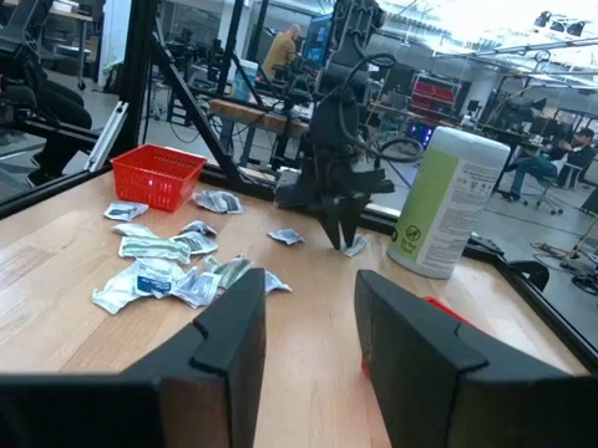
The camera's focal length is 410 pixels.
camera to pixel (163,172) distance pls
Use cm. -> Looks like 65.4 centimetres.
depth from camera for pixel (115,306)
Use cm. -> I'd estimate 33.7 centimetres.
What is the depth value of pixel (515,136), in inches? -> Maybe 170.2 inches.
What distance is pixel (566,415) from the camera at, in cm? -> Estimated at 4.3 centimetres.
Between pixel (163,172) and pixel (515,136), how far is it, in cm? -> Estimated: 446.6 centimetres.
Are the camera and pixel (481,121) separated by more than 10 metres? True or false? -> false
